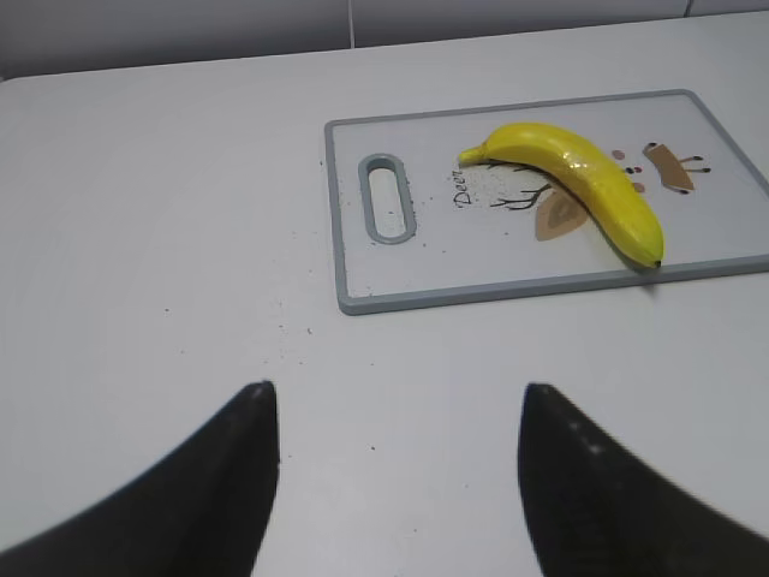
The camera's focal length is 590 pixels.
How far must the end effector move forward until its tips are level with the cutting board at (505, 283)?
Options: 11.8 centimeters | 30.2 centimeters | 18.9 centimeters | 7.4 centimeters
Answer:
30.2 centimeters
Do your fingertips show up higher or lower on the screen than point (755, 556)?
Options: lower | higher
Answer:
higher
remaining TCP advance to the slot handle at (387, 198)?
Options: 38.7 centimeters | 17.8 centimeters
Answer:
38.7 centimeters
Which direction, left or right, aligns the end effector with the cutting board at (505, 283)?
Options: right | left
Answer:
right
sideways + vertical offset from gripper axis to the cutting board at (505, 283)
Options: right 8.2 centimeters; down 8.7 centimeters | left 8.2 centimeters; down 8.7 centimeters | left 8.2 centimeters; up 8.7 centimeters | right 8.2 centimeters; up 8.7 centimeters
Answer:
right 8.2 centimeters; down 8.7 centimeters
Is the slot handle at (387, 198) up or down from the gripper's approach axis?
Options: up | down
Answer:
down
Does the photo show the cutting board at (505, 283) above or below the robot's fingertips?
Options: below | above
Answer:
above
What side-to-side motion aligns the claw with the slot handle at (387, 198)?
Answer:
Left 0.5 centimeters.
